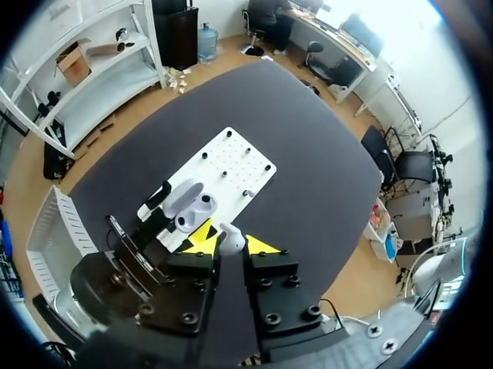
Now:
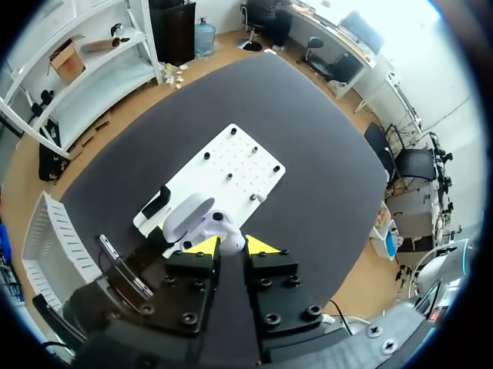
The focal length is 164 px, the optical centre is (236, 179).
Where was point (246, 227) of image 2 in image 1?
[239, 220]
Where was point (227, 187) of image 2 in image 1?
[222, 183]
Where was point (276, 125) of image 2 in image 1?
[270, 128]
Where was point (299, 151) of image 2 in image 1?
[290, 152]
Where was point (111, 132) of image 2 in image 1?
[116, 134]
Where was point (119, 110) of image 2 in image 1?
[123, 112]
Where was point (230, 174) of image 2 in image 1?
[225, 172]
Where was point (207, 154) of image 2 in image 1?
[205, 154]
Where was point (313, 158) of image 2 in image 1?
[304, 159]
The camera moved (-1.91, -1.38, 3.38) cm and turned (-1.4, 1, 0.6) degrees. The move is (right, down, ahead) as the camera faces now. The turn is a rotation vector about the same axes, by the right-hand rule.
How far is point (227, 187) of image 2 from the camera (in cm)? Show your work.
Same point in image 1: (222, 183)
Lens distortion: small
Without the rotation = (222, 183) rotated by (1.4, -1, -0.6) degrees = (219, 179)
Parallax in x = 219 - 227 = -8 px, too small to triangulate
Depth by eye ~ 31.3 cm
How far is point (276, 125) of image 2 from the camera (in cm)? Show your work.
Same point in image 1: (270, 128)
Lens distortion: small
Without the rotation = (270, 128) rotated by (1.4, -1, -0.6) degrees = (267, 123)
Parallax in x = 267 - 276 = -9 px, too small to triangulate
Depth by eye ~ 37.7 cm
